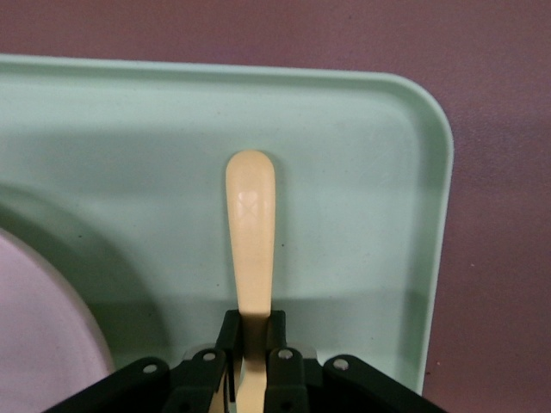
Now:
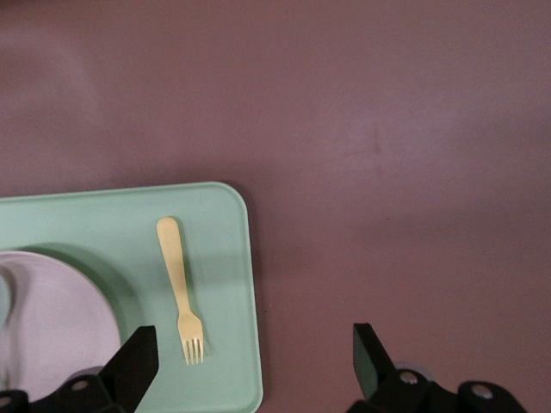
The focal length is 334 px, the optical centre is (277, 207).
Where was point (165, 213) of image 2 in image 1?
[252, 143]
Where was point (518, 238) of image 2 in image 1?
out of view
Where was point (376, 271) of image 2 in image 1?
out of view
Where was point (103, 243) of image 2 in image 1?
[101, 195]
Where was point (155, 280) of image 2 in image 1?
[207, 287]
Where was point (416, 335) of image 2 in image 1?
out of view
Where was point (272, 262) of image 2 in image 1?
[459, 276]
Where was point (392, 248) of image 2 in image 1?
out of view
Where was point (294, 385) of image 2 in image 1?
out of view
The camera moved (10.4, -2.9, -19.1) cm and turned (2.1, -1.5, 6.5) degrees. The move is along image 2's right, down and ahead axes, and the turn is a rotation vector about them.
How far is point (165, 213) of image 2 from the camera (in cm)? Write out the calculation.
Same point in image 1: (252, 143)
Lens distortion: small
With the camera's turn undone = (252, 143) rotated by (-2.1, 1.5, -6.5) degrees = (255, 158)
Shift in x = 255 - 165 = 90 px
Pixels from centre = 255 - 277 = -22 px
Depth = (focal length × move right - pixels from centre × move ahead) / shift = (334 × 10.4 - (-22) × (-19.1)) / 90 = (3473.6 - 420.2) / 90 = 3053.4 / 90 = 33.9 cm
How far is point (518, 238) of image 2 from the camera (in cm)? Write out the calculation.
Same point in image 1: out of view, so can't triangulate
Estimated depth ≈ 35.1 cm
